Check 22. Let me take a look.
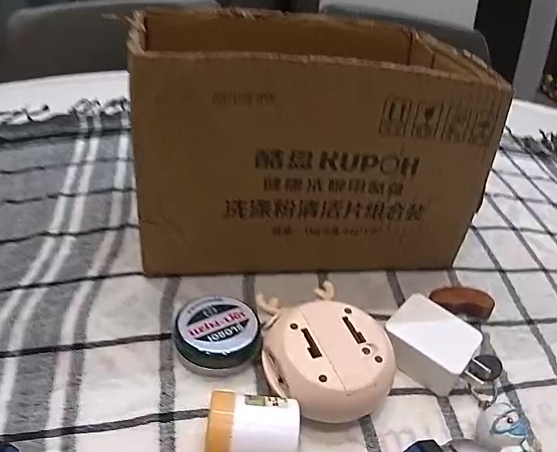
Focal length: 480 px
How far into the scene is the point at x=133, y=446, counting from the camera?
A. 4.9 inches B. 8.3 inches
B.
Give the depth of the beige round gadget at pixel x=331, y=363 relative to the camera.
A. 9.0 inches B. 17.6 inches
A.
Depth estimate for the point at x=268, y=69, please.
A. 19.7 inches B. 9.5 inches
B.
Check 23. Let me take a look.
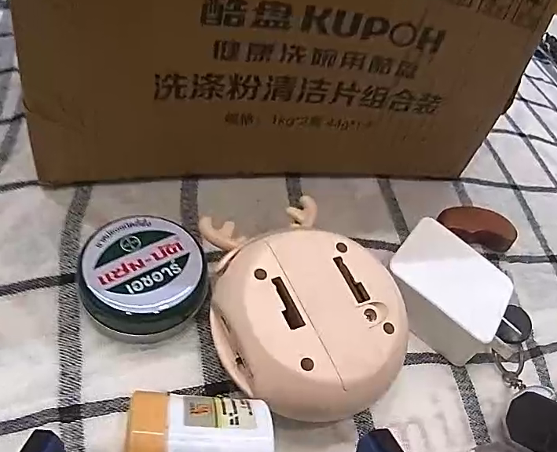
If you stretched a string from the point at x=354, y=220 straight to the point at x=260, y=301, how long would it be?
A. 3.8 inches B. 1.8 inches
A.
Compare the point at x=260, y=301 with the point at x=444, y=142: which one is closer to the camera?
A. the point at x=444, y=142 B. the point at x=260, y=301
B.
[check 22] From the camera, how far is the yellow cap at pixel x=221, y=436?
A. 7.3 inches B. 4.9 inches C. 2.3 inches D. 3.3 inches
A.
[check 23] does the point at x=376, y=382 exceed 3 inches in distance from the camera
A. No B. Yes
B.
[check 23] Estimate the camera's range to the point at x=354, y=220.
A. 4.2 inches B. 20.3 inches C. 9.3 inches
C.
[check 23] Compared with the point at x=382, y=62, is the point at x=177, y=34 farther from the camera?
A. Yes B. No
B.
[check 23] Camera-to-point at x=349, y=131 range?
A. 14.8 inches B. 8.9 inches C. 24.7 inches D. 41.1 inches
B.
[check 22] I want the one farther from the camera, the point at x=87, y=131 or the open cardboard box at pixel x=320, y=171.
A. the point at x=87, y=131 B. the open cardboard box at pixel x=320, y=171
A.
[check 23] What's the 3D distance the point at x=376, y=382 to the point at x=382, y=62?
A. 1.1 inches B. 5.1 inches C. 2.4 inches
B.
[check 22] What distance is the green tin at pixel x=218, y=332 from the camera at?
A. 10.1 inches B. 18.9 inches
A.
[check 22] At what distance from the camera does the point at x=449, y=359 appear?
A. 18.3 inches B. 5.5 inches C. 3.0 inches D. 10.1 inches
D.
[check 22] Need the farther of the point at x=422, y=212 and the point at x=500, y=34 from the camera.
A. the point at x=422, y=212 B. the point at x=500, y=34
B.
